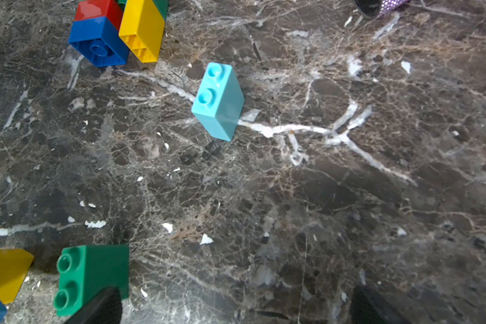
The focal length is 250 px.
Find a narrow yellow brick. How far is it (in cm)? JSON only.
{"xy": [142, 22], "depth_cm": 19.2}
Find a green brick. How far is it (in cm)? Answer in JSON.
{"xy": [92, 268], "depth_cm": 14.0}
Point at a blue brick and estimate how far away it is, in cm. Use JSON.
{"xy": [217, 105], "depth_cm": 14.3}
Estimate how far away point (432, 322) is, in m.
0.124
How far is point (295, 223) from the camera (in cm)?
15.2
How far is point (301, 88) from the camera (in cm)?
17.6
